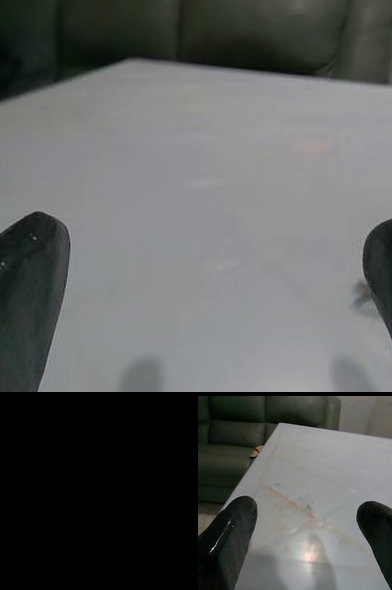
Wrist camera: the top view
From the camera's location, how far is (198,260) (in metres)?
0.259

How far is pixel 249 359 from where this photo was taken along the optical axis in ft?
0.625

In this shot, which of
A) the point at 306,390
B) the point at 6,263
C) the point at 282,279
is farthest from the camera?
the point at 282,279

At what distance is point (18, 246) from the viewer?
0.252 feet

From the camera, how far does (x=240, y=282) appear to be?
0.790ft

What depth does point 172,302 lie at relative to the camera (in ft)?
0.732

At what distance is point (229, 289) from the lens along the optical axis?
0.235 metres

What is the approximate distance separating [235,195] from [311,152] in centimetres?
13.2

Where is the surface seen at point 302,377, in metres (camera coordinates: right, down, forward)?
(0.042, 0.072, 0.183)

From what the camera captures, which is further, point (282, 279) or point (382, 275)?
point (282, 279)

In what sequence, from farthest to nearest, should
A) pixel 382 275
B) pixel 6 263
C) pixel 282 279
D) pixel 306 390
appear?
pixel 282 279, pixel 306 390, pixel 382 275, pixel 6 263

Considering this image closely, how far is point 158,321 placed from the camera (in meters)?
0.210

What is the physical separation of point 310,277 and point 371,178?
172 millimetres

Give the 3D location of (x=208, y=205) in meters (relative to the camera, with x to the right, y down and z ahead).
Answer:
(0.008, 0.007, 0.327)

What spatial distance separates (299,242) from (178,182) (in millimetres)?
117

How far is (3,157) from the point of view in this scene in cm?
39.9

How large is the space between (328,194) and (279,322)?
0.162 m

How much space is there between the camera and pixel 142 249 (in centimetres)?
26.7

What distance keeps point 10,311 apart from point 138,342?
13.7 centimetres

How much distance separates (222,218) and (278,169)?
0.368 ft

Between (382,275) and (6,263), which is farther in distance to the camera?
(382,275)

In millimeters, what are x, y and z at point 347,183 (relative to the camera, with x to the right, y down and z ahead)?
(118, -9, 372)

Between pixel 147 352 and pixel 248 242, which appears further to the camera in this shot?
pixel 248 242
